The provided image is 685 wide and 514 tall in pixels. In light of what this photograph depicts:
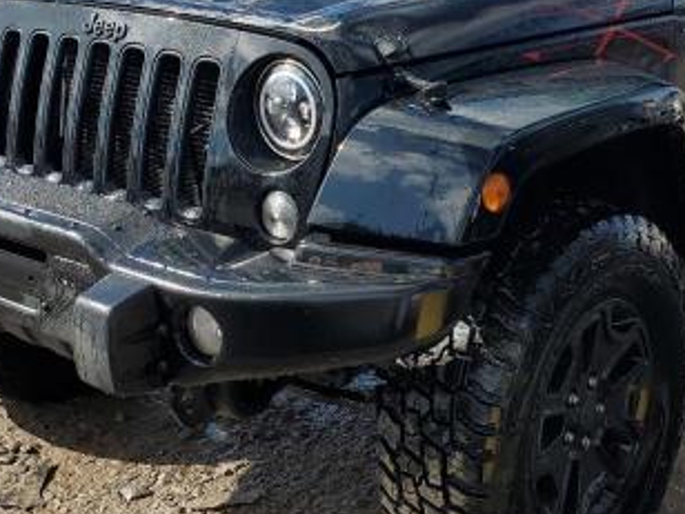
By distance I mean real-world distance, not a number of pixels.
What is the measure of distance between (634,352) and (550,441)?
335 millimetres

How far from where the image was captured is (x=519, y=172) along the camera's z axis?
6.56 feet

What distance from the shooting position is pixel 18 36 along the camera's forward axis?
8.56 feet

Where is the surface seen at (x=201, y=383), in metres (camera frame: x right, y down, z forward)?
(-0.26, 0.23, 2.09)

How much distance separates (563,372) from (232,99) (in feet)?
2.97

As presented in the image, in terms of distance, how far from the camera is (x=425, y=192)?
1957mm

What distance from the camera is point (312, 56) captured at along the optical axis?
2107mm

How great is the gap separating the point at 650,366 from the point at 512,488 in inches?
22.0

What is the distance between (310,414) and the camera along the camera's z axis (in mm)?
3461

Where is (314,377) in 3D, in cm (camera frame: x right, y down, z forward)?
(-6, 28, 262)

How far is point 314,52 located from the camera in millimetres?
2105

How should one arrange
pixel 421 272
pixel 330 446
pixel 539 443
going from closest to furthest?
pixel 421 272
pixel 539 443
pixel 330 446

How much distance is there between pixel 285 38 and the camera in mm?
2144

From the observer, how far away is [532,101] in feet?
7.10

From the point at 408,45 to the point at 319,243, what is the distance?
1.51ft

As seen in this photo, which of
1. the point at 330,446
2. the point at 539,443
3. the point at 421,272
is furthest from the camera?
the point at 330,446

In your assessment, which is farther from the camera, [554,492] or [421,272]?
[554,492]

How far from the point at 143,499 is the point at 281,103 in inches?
53.5

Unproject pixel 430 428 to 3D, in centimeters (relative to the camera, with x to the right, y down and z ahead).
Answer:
(17, 33, 216)

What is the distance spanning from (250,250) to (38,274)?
465mm

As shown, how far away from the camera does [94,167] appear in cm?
239

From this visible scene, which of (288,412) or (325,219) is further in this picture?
(288,412)

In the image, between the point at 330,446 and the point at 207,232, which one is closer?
the point at 207,232
